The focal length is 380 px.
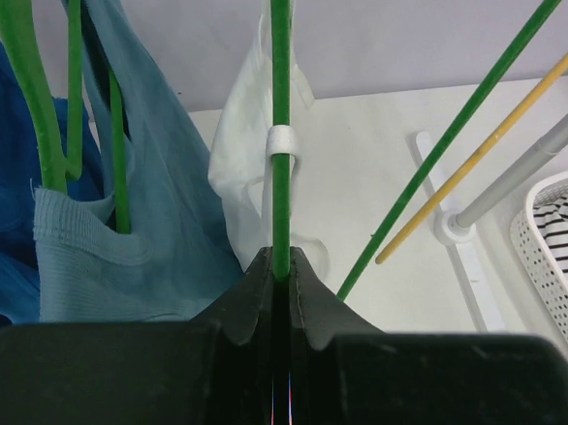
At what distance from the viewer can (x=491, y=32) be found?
2.171ft

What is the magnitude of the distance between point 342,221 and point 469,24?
400mm

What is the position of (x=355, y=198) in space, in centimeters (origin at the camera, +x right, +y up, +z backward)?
(11.9, 2.3, -63.8)

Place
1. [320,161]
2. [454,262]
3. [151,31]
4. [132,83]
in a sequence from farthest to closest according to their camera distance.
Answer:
[320,161] > [454,262] > [151,31] > [132,83]

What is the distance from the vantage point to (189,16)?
530mm

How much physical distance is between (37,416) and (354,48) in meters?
0.69

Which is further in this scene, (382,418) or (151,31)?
(151,31)

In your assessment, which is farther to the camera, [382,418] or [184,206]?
[184,206]

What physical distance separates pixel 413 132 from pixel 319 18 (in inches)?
10.66

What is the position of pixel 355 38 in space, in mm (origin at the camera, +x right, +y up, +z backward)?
(117, 288, -618)

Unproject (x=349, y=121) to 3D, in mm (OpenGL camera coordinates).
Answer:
(122, 170, -704)

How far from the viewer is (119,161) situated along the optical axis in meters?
0.25

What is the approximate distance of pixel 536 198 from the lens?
586 millimetres

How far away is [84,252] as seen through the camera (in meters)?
0.16

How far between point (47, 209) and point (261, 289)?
3.95 inches

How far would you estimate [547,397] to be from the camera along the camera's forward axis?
0.099 feet

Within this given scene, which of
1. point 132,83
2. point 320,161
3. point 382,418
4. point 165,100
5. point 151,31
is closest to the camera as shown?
point 382,418

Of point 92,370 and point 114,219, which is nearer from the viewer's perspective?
point 92,370

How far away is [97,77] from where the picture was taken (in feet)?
0.84

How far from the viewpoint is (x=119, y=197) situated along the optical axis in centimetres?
23.6

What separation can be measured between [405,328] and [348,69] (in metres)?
0.45

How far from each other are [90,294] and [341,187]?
527 millimetres

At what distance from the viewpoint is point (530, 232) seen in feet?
1.82
